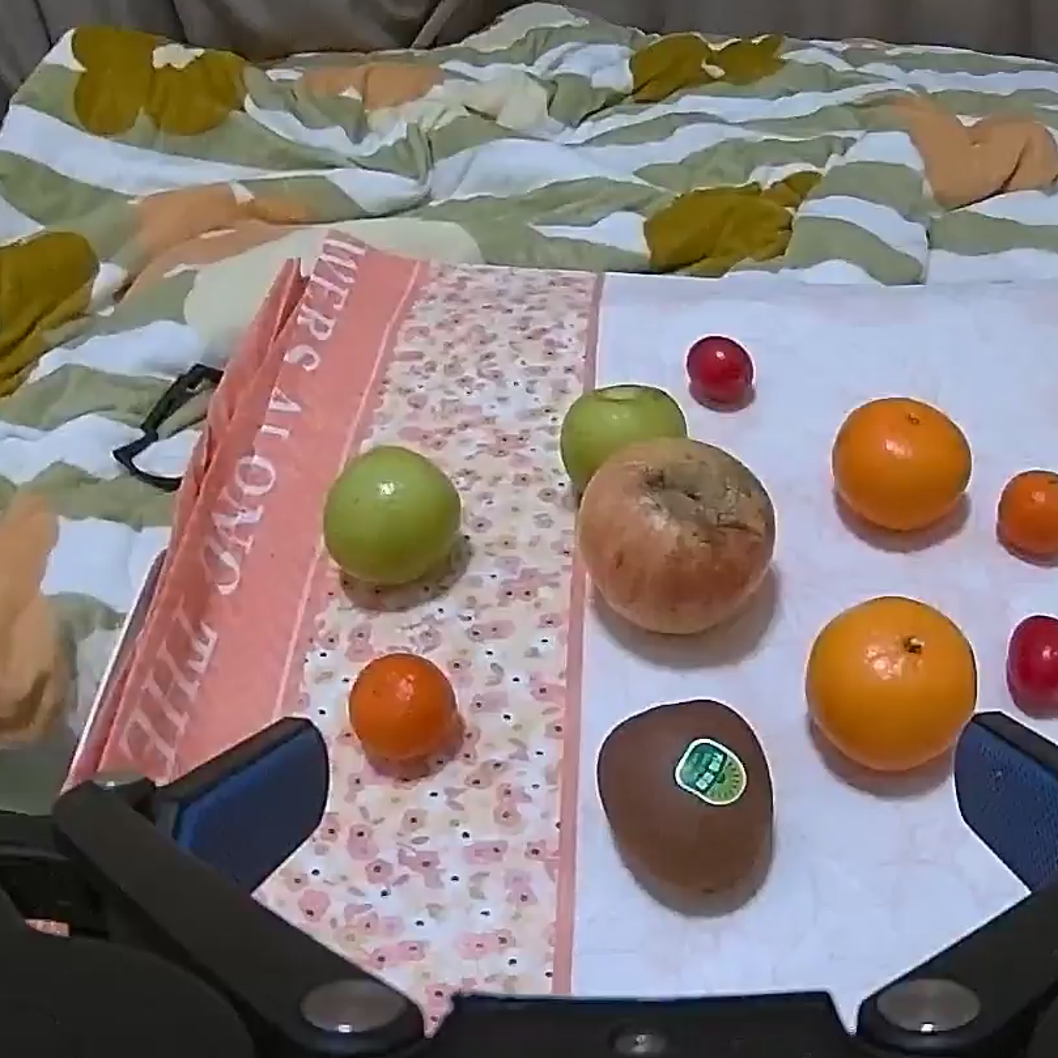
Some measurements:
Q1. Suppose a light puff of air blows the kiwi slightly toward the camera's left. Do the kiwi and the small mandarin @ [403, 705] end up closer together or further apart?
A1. closer together

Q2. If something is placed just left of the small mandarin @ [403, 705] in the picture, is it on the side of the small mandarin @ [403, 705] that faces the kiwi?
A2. no

